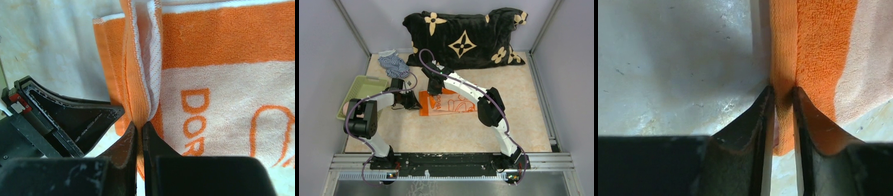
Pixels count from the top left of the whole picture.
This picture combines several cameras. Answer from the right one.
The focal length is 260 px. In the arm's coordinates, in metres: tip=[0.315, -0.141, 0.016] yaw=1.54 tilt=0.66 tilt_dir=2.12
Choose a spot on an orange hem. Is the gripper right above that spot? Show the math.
Orange hem: at (782, 90)
Where the gripper would land: (783, 93)
Error right in the image ≈ -0.002 m
Error up in the image ≈ 0.004 m
Image right, in the arm's axes = (cos(yaw), sin(yaw)) = (cos(1.54), sin(1.54)) = (0.031, 1.000)
Image up, in the arm's axes = (-sin(yaw), cos(yaw)) = (-1.000, 0.031)
Move = error right × image right + error up × image up = -0.002 × (0.031, 1.000) + 0.004 × (-1.000, 0.031) = (-0.004, -0.002) m
New position = tip + move = (0.315, -0.141) + (-0.004, -0.002) = (0.311, -0.143) m
Length of the move = √((-0.004)² + (-0.002)²) = 0.004 m
Lined up (within 0.02 m)? 0.004 < 0.02, so yes
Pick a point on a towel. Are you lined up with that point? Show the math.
Towel: at (824, 7)
Where the gripper would land: (783, 93)
Error right in the image ≈ 0.026 m
Error up in the image ≈ 0.048 m
Image right, in the arm's axes = (cos(yaw), sin(yaw)) = (cos(1.54), sin(1.54)) = (0.031, 1.000)
Image up, in the arm's axes = (-sin(yaw), cos(yaw)) = (-1.000, 0.031)
Move = error right × image right + error up × image up = 0.026 × (0.031, 1.000) + 0.048 × (-1.000, 0.031) = (-0.047, 0.027) m
New position = tip + move = (0.315, -0.141) + (-0.047, 0.027) = (0.268, -0.114) m
Length of the move = √((-0.047)² + 0.027²) = 0.054 m
Lined up (within 0.02 m)? 0.054 ≥ 0.02, so no
